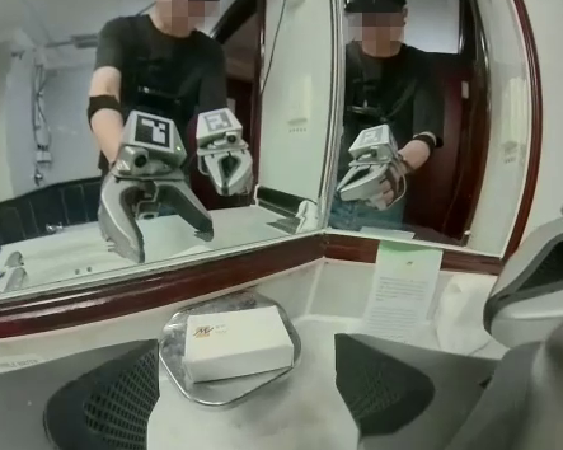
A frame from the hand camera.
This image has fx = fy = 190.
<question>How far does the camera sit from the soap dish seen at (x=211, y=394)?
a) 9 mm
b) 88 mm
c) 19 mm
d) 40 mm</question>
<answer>b</answer>
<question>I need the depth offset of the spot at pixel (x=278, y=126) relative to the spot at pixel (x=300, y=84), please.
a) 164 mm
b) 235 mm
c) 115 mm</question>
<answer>c</answer>
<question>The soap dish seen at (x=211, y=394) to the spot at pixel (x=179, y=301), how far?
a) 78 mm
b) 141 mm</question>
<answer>a</answer>
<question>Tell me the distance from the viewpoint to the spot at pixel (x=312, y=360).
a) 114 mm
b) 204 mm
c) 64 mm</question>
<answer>b</answer>
